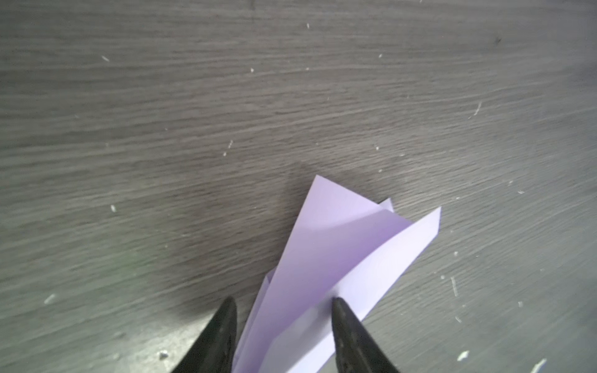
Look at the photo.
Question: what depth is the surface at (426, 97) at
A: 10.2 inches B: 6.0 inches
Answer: B

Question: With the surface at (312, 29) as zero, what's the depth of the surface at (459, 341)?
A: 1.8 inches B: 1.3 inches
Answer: A

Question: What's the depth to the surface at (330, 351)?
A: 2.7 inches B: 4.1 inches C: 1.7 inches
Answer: B

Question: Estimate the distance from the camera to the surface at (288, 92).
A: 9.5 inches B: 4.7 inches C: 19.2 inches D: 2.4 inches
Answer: B

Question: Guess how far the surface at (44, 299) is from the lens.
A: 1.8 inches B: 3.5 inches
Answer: B

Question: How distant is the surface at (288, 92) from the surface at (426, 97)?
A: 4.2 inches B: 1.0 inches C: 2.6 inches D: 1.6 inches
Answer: A

